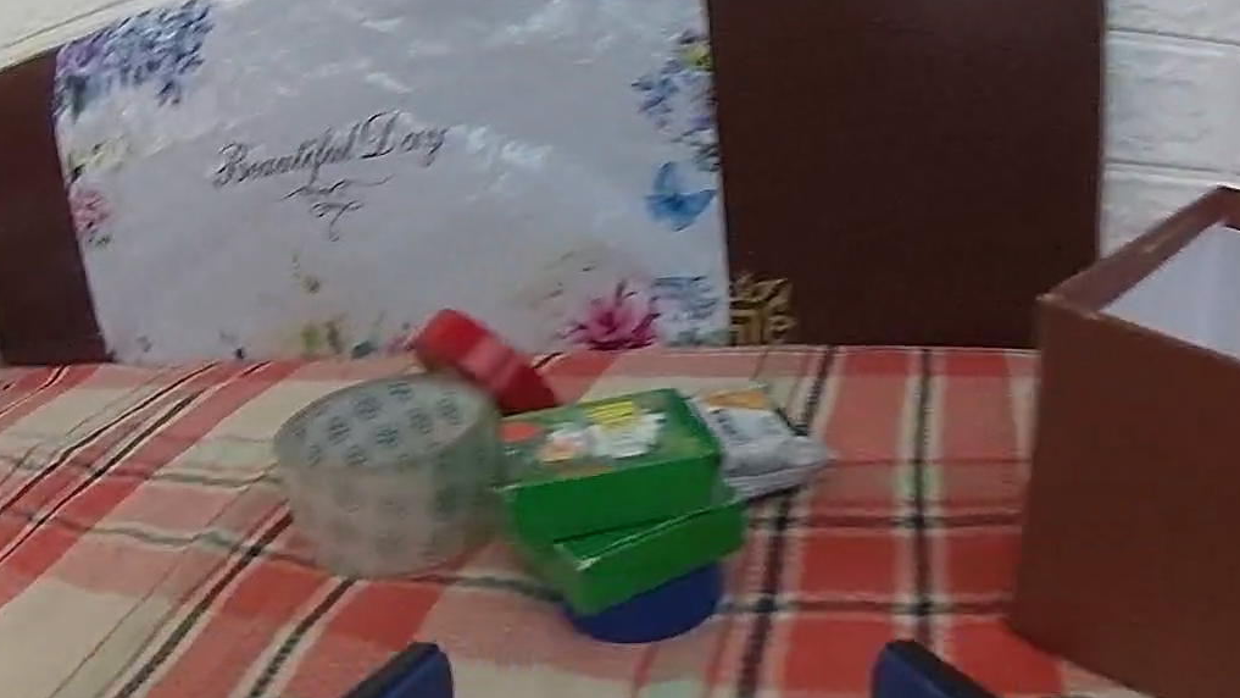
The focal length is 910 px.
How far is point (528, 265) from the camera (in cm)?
49.9
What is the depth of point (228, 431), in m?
0.43
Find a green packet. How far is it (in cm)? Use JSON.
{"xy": [606, 463], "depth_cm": 26.3}
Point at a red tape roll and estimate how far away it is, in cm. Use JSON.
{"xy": [457, 348], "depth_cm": 35.2}
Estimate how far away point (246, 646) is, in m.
0.27
